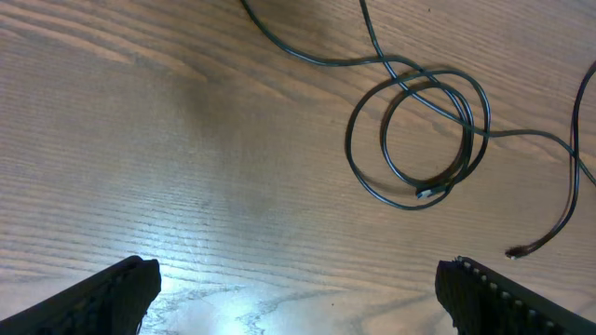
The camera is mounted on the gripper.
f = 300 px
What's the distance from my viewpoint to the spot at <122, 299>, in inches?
3.1

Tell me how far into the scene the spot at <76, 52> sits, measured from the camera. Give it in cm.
23.7

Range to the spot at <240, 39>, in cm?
27.2

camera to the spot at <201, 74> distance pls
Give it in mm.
265

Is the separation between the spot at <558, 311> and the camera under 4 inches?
Yes.

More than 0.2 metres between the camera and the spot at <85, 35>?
Yes.

